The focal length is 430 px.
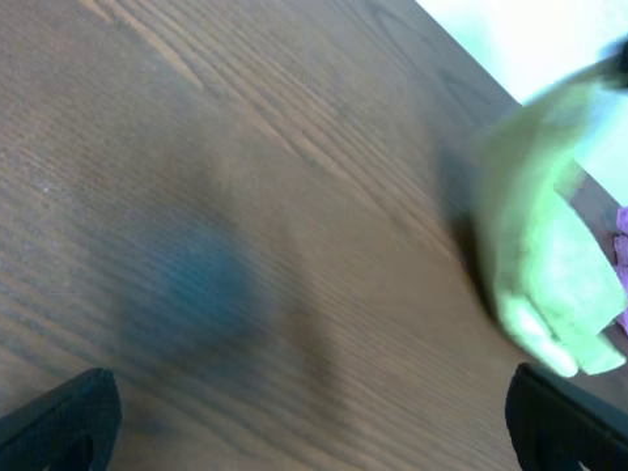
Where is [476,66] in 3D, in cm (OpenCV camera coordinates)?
(21.2, -22.1, 55.6)

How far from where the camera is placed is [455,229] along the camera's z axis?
1.214 feet

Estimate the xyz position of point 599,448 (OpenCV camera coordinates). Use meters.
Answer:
(0.043, 0.032, 0.064)

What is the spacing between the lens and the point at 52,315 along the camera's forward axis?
168 mm

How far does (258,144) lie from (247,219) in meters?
0.056

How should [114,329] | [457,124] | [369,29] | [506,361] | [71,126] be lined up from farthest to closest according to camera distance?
[457,124] → [369,29] → [506,361] → [71,126] → [114,329]

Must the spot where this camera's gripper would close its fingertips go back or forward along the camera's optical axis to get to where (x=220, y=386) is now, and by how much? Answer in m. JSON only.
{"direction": "forward", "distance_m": 0.103}

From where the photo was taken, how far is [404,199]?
0.343m

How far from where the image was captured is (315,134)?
0.308m

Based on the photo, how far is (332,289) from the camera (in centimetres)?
26.2

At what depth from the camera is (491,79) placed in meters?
0.566

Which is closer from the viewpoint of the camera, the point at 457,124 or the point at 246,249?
the point at 246,249

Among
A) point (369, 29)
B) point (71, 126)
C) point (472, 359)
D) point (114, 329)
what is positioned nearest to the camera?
point (114, 329)

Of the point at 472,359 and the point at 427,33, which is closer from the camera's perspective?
the point at 472,359

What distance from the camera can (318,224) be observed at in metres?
0.276

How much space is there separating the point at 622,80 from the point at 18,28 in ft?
1.009

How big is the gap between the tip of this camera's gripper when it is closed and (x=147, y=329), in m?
0.118

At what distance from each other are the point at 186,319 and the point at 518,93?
0.588 m

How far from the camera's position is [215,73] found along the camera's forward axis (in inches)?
10.74

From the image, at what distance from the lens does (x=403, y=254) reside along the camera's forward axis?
0.315m

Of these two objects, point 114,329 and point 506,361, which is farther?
point 506,361

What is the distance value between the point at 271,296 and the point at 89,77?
0.491 feet

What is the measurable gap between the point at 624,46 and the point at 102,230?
275 mm

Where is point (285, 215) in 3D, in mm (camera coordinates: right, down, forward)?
(-17, -12, 262)

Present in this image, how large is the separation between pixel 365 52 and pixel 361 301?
24.7cm

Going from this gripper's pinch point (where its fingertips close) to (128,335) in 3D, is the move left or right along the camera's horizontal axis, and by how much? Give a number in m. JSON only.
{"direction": "left", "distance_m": 0.078}

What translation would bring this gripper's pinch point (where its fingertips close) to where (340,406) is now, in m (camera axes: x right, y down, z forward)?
(0.017, 0.060, 0.138)
